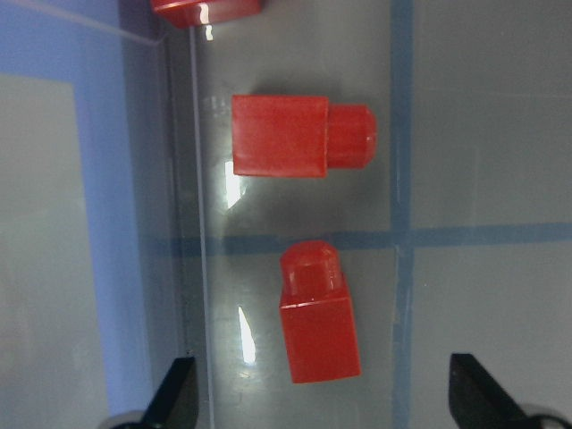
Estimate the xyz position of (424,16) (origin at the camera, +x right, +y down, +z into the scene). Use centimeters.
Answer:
(6.0, -8.8, 18.2)

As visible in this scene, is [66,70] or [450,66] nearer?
[66,70]

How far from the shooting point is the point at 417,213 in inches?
7.99

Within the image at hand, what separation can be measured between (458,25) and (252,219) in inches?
5.05

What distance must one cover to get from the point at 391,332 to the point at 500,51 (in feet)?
0.473

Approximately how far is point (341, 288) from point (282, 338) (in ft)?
0.188

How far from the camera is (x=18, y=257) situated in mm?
106

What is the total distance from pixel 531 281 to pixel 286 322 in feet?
0.423

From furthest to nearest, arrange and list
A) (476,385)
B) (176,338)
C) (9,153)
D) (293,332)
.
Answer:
(176,338), (293,332), (476,385), (9,153)

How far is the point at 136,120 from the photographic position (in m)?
0.167

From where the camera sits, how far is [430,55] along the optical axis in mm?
186

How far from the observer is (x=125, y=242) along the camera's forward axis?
162 millimetres

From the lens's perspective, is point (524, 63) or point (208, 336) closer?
point (524, 63)

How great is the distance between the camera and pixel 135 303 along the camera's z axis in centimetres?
17.2

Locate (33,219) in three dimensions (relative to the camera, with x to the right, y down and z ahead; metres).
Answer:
(-0.068, 0.001, 0.111)

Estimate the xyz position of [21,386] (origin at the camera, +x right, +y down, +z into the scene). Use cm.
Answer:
(-7.0, 4.4, 10.8)

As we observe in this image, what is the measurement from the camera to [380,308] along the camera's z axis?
0.704 ft

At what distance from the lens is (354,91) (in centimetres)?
19.0

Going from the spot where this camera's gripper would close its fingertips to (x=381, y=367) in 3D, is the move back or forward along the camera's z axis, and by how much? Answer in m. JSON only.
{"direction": "forward", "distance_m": 0.062}

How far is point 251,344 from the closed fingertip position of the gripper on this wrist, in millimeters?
68

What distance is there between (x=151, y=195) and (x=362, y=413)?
16.2 centimetres

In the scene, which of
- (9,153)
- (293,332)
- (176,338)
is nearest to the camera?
(9,153)

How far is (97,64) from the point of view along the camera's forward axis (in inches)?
5.52

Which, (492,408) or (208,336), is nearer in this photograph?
(492,408)

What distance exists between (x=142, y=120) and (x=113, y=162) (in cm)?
3.0

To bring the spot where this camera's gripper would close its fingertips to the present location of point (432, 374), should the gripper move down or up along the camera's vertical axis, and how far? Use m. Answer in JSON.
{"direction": "down", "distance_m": 0.028}

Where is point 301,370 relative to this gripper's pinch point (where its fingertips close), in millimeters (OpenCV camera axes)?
(-7, 9, 20)
